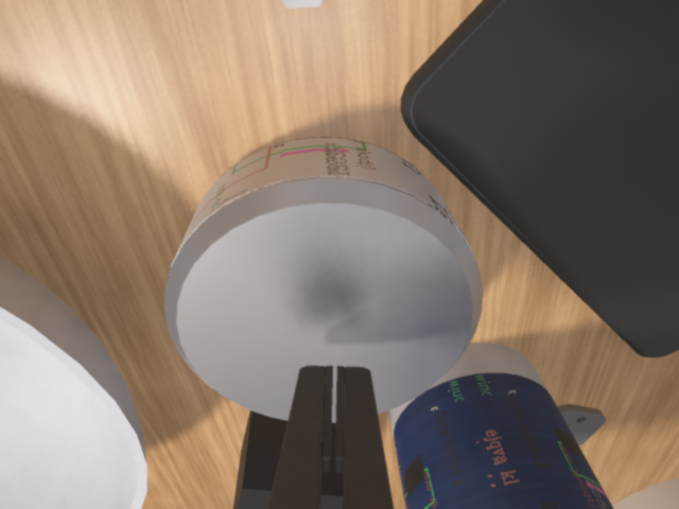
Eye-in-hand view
For this image, determine the depth of the can at (321, 276). Answer in centimeters. -> 10.5 centimetres
Find the depth of pixel (580, 404). Answer in centimeters. -> 19.7 centimetres
does the phone at (570, 144) exceed 7 centimetres in distance from the camera -> yes
Which object, pixel (205, 175) or pixel (42, 356), has more distance to the camera? -> pixel (42, 356)
What's the depth of pixel (495, 258) in this frame? Answer in centimeters. -> 14.9 centimetres
Please tell me the depth of pixel (293, 356) as seen from the camera. Answer in centimeters. -> 12.0 centimetres
Quick one: depth of pixel (33, 146)? Answer in centimeters. -> 11.9 centimetres
